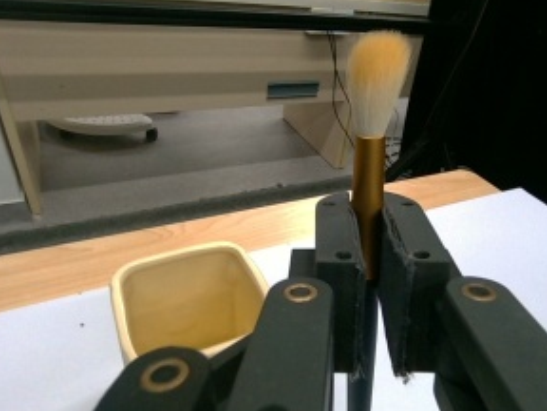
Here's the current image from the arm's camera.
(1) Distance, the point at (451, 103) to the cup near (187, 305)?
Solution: About 1.357 meters.
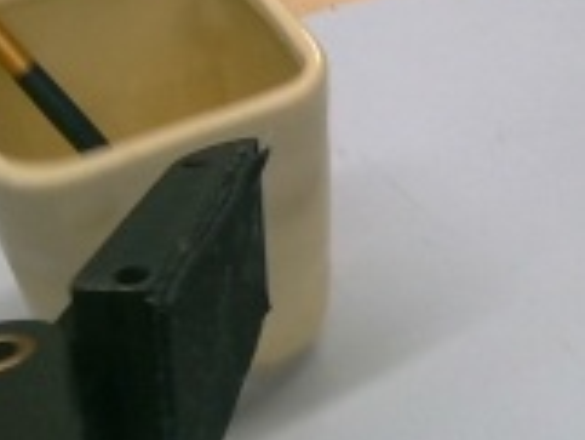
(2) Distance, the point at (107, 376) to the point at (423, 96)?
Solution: About 0.295 meters.
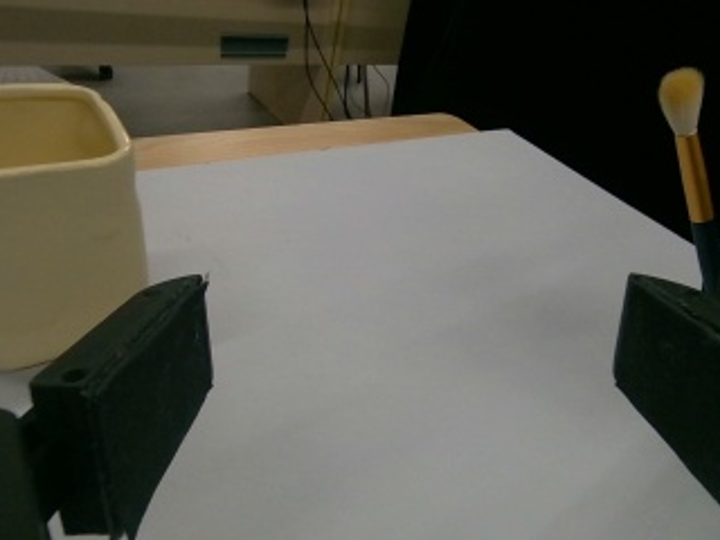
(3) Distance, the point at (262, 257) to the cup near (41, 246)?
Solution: About 0.153 meters.
